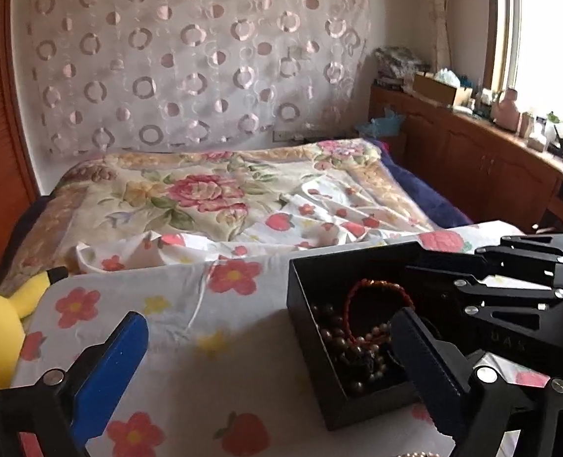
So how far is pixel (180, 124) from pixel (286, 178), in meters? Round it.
Around 1.10 m, point to point.

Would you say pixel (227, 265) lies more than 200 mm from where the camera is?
yes

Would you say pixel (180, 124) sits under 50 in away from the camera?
no

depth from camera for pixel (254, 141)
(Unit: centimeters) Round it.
Roughly 205 cm from the viewpoint.

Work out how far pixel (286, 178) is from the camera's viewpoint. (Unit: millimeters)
The camera is 1114 mm from pixel (286, 178).

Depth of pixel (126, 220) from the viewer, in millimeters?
Close to 825 mm.

